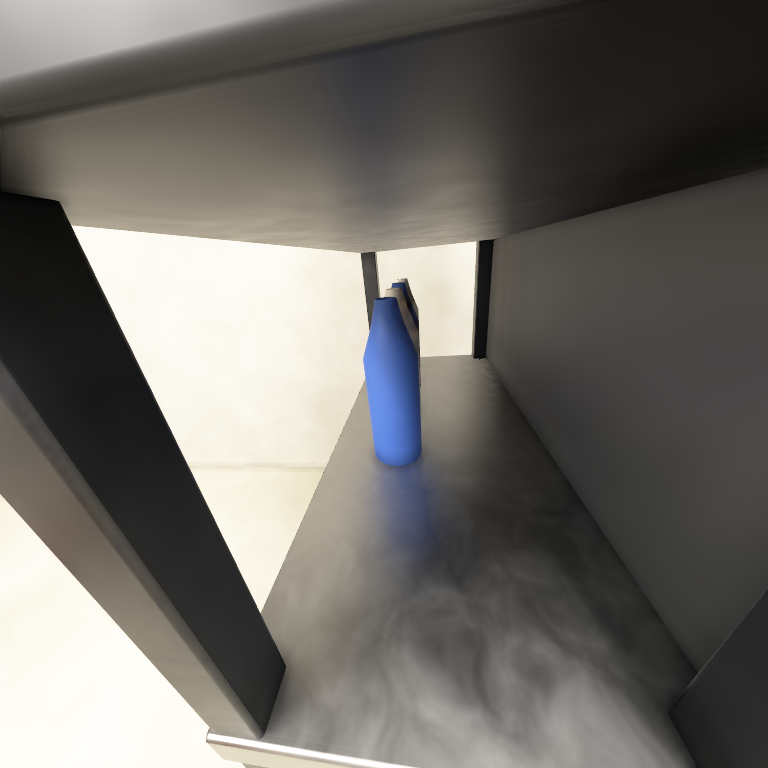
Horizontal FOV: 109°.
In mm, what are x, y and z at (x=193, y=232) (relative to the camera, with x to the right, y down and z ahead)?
(-153, -121, 218)

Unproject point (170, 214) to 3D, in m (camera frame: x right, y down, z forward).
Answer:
(-0.121, -0.096, 0.153)

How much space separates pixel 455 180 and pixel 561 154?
1.84 inches

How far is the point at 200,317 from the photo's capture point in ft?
5.548

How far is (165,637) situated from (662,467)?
43.8cm

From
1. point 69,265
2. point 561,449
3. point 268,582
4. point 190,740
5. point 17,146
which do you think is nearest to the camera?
point 17,146

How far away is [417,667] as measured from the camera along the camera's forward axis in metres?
0.267

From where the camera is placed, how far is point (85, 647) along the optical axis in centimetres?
117.1

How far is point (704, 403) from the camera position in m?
0.233

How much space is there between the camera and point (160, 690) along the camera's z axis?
1026 mm

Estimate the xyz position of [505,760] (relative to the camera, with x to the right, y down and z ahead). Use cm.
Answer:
(9.6, 29.6, 21.3)

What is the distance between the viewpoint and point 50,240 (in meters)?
0.110

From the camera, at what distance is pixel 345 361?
5.583 ft

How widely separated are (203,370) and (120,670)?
4.814 ft

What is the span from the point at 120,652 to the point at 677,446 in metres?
1.966

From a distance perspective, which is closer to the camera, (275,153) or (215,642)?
(275,153)

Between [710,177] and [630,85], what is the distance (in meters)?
0.236

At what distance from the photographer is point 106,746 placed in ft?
2.992

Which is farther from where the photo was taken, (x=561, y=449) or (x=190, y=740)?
(x=190, y=740)

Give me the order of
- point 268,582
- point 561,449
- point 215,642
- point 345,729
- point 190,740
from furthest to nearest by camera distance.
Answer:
1. point 268,582
2. point 190,740
3. point 561,449
4. point 345,729
5. point 215,642

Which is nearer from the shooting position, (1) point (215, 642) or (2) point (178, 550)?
(2) point (178, 550)

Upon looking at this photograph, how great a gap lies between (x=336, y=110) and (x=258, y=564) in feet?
6.004

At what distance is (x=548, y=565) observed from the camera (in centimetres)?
34.1
